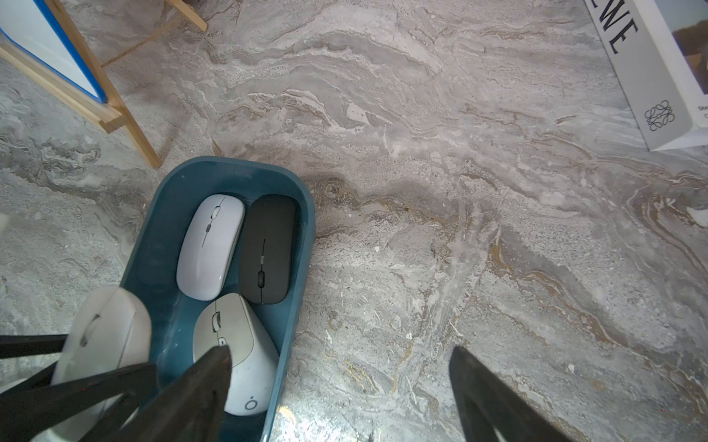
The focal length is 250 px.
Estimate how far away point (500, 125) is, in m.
0.292
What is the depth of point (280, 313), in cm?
26.5
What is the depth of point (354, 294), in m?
0.264
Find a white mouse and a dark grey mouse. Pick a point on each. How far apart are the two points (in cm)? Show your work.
White mouse: pixel (215, 226), depth ≈ 26.9 cm
Dark grey mouse: pixel (269, 224), depth ≈ 26.2 cm
Difference across the image ≈ 6.1 cm
Depth difference = 26.9 - 26.2 = 0.7 cm
Distance = sqrt(difference across the image^2 + depth difference^2) = sqrt(6.1^2 + 0.7^2) = 6.1 cm
